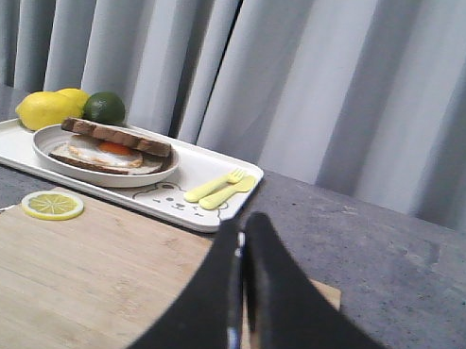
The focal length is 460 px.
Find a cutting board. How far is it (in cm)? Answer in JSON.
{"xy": [36, 290], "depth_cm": 35.4}
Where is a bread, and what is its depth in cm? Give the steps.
Pixel: (120, 135)
Opposite edges: (64, 120), (170, 150)
Apparent size = √((170 - 64)² + (150 - 120)²) = 110 px
True size ≈ 14.2 cm
Distance = focal length · true size / apparent size = 460 · 14.2 / 110 = 59.4 cm
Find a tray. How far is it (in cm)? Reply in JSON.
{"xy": [4, 141], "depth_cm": 64.8}
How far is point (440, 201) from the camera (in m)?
0.792
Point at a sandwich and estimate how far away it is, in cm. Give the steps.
Pixel: (98, 148)
Opposite edges: (67, 140), (169, 162)
Apparent size = √((169 - 67)² + (162 - 140)²) = 104 px
True size ≈ 13.9 cm
Distance = focal length · true size / apparent size = 460 · 13.9 / 104 = 61.5 cm
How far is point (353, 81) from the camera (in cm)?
76.6
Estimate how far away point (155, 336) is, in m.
0.067
